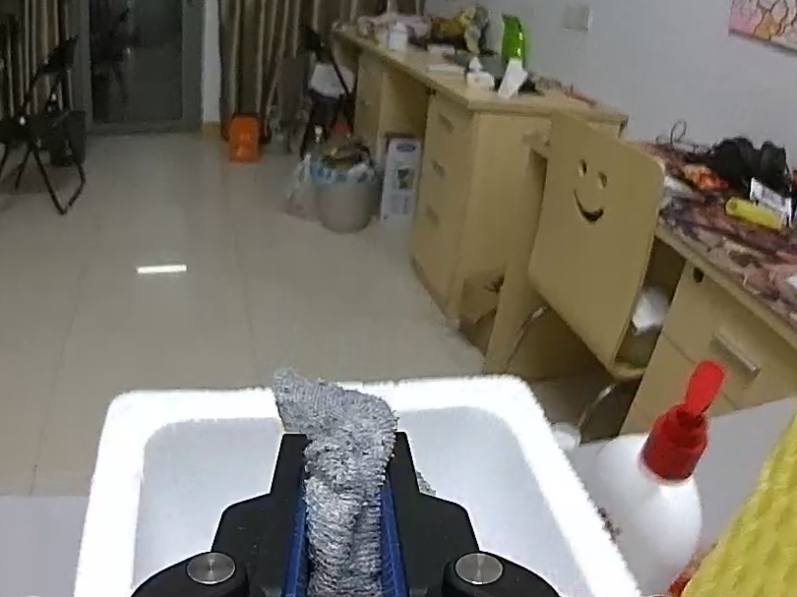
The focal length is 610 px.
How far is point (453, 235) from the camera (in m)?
1.882
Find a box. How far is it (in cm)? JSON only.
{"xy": [399, 180], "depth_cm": 250.4}
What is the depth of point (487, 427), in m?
0.244
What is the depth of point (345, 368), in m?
1.752
